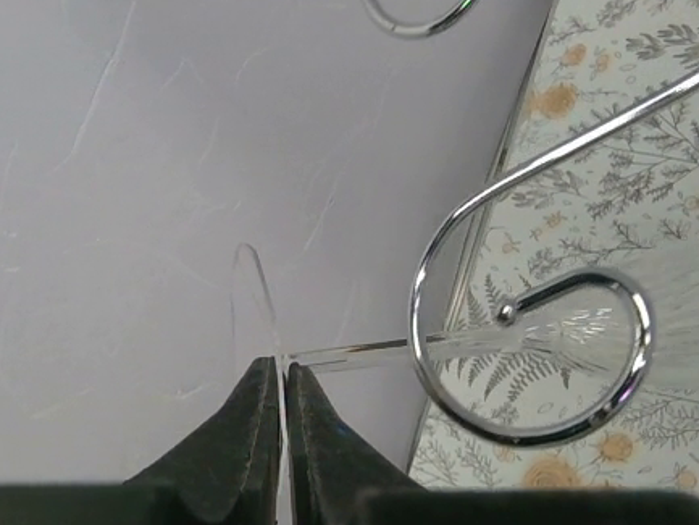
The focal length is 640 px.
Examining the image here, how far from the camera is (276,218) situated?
460 millimetres

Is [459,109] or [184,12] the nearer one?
[184,12]

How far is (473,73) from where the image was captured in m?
0.560

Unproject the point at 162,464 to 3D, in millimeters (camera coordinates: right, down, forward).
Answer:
(-25, 27, 82)

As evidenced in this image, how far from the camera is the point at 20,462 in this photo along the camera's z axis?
1.176 feet

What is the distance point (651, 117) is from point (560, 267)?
122 millimetres

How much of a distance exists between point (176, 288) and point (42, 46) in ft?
0.541

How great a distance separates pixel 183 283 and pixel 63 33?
16.6 cm

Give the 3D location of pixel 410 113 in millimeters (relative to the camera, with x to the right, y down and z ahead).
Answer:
(48, -119, 524)

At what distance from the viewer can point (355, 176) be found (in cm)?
50.1

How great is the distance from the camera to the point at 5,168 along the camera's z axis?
33.5 cm

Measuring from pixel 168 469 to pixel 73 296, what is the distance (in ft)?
1.059

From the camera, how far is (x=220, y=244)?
0.433 m

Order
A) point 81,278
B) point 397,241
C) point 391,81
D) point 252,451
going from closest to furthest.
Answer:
point 252,451 → point 81,278 → point 391,81 → point 397,241

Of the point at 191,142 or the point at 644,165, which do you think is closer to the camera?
the point at 191,142

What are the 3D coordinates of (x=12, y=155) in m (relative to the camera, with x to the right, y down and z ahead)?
(-0.186, -0.059, 0.336)

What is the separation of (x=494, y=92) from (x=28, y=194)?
0.404 metres

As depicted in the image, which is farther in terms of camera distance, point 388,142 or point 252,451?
point 388,142

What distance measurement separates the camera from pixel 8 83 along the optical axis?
1.080 feet

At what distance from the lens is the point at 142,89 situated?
1.244 feet

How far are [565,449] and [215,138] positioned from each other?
0.324 meters

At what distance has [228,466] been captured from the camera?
0.268ft

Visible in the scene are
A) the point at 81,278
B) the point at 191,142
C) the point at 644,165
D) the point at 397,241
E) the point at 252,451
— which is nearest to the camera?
the point at 252,451
